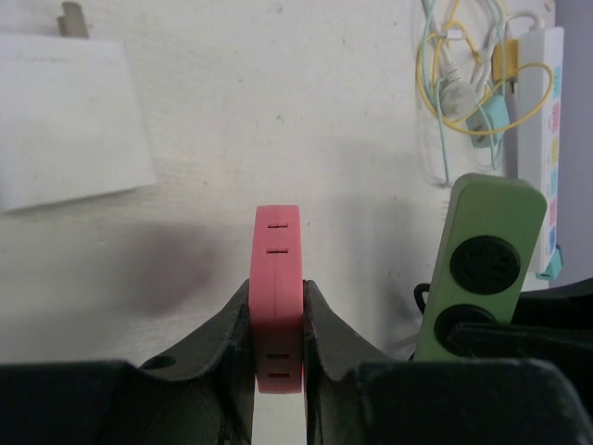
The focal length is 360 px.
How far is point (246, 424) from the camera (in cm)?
10.7
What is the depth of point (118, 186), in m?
0.135
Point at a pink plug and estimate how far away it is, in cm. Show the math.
Pixel: (276, 255)
Edges: (276, 205), (276, 393)
Span in pixels = 393 − 205 = 188 px
Physical span ≈ 6.6 cm
Distance = focal length × physical span / span in pixels = 360 × 6.6 / 188 = 12.6 cm
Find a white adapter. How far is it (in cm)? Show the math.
Pixel: (65, 120)
Edges: (78, 38), (78, 198)
Span in pixels = 198 − 38 = 160 px
Physical span ≈ 5.6 cm
Distance = focal length × physical span / span in pixels = 360 × 5.6 / 160 = 12.6 cm
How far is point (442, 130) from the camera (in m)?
0.312
